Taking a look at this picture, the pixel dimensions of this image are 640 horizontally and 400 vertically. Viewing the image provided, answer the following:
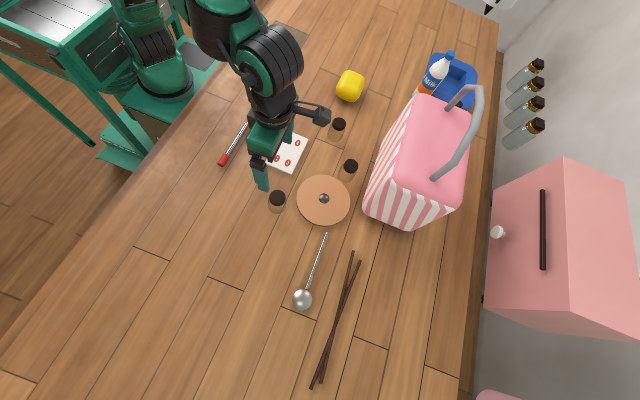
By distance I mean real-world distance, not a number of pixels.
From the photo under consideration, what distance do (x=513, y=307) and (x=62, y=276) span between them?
3.943ft

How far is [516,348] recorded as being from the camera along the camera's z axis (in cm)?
132.4

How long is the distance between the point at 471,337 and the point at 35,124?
3041 millimetres

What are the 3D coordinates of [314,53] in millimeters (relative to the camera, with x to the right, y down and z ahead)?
(-24, -628, 1084)

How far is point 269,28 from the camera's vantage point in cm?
31.7

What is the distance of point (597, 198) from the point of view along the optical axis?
0.707 meters

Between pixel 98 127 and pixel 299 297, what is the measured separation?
6.028 feet

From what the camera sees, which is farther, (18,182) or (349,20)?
(18,182)

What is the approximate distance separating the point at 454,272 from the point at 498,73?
2.705 m

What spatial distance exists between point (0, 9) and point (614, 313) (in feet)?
6.589

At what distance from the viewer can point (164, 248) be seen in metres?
0.709

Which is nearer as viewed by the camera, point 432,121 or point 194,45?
point 432,121

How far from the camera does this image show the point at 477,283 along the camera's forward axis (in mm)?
1716

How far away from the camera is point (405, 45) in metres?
1.208

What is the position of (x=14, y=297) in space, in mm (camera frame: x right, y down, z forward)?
(-1524, 487, 1261)

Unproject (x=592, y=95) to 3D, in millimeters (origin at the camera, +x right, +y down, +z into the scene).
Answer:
(1609, -617, 1493)

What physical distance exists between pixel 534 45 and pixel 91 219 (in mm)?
3633

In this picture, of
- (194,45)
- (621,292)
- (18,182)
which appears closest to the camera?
(621,292)

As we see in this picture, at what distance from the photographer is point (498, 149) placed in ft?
7.037

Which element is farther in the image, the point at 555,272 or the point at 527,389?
the point at 527,389

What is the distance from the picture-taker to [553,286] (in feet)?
2.050

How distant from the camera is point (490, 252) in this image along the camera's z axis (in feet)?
2.848

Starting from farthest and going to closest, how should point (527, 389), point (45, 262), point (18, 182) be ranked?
1. point (18, 182)
2. point (45, 262)
3. point (527, 389)
